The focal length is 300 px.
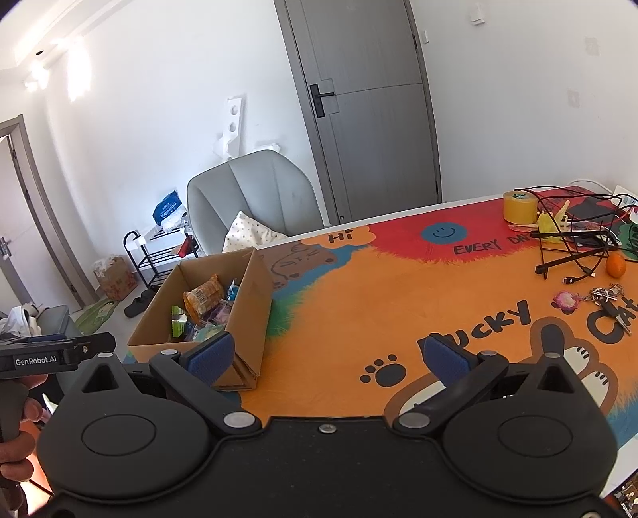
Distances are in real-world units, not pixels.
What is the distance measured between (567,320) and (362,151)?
185.7 cm

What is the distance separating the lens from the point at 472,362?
89 mm

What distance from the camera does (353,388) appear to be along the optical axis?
324 millimetres

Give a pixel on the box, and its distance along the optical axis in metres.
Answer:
(251, 303), 0.384 metres

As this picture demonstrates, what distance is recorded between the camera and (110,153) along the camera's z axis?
70.80 inches

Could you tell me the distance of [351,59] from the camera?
5.302 feet

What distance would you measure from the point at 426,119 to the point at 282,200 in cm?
136.9

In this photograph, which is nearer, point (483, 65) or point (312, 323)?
point (312, 323)

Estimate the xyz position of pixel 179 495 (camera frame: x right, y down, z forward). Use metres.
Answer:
(-0.024, 0.038, 0.033)

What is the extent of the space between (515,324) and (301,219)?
88.7cm

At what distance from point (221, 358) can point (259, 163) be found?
1059mm

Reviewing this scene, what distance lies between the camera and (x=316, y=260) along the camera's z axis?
591mm

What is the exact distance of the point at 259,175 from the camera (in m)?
1.065

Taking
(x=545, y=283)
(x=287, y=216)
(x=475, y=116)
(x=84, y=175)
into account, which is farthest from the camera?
(x=84, y=175)

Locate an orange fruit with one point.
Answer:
(616, 265)

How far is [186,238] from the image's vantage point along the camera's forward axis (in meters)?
2.056

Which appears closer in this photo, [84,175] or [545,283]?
[545,283]

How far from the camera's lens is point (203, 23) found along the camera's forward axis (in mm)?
1395

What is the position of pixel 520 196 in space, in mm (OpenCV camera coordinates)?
(414, -144, 534)

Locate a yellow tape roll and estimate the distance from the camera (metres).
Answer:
(519,207), 0.509 metres
